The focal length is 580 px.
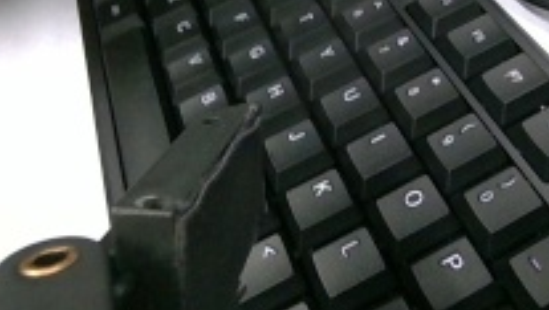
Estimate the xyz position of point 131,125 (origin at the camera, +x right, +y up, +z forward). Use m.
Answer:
(-0.042, 0.009, 0.185)

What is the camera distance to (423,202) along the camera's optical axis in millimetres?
133

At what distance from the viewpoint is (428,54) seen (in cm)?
15.8

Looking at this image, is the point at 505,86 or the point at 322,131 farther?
the point at 322,131

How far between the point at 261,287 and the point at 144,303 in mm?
69

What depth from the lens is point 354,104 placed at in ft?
0.514

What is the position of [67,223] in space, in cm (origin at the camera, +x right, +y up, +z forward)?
(-6.2, -2.0, 19.3)

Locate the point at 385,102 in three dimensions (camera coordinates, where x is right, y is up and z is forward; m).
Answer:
(0.031, 0.015, 0.159)

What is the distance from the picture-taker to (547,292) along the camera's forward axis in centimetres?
11.2

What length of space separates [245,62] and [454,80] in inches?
2.58

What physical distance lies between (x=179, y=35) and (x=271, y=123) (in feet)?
0.187

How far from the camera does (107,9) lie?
0.224 m

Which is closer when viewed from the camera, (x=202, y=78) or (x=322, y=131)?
(x=322, y=131)

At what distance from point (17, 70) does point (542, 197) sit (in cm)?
20.8

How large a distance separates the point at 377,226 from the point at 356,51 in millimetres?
59

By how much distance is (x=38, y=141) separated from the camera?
219 mm

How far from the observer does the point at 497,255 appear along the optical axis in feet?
0.406

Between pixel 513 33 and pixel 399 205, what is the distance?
0.063 m

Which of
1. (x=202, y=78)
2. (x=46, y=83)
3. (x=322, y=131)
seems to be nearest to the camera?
(x=322, y=131)

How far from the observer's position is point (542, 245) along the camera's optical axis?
0.117 metres

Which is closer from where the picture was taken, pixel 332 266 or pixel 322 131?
pixel 332 266

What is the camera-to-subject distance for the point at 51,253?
0.070 m

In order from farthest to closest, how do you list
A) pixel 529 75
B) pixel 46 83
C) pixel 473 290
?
pixel 46 83 > pixel 529 75 > pixel 473 290
